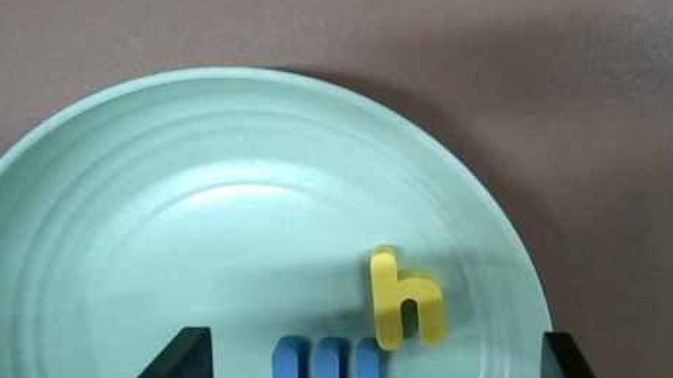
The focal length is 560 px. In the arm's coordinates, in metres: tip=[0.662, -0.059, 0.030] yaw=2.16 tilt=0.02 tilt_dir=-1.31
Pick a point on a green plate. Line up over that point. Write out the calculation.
Green plate: at (224, 199)
Where the gripper would land: (383, 327)
Error right in the image ≈ -0.054 m
Error up in the image ≈ 0.043 m
Image right, in the arm's axes = (cos(yaw), sin(yaw)) = (cos(2.16), sin(2.16)) = (-0.556, 0.831)
Image up, in the arm's axes = (-sin(yaw), cos(yaw)) = (-0.831, -0.556)
Move = error right × image right + error up × image up = -0.054 × (-0.556, 0.831) + 0.043 × (-0.831, -0.556) = (-0.006, -0.069) m
Goal = tip + move = (0.662, -0.059) + (-0.006, -0.069) = (0.656, -0.128) m
Length of the move = √((-0.006)² + (-0.069)²) = 0.069 m
Lined up before the move (within 0.02 m)? 0.069 ≥ 0.02, so no
